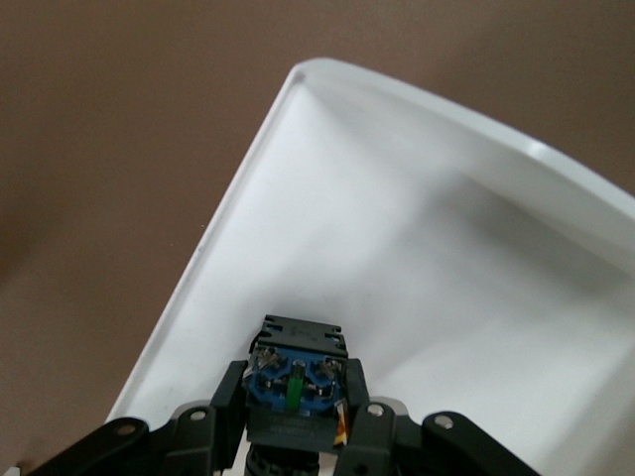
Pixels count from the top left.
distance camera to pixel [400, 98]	15.0 cm
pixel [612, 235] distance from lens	13.4 cm
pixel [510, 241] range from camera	15.9 cm
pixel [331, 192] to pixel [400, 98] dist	7.1 cm
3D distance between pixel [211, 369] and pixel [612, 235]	19.8 cm
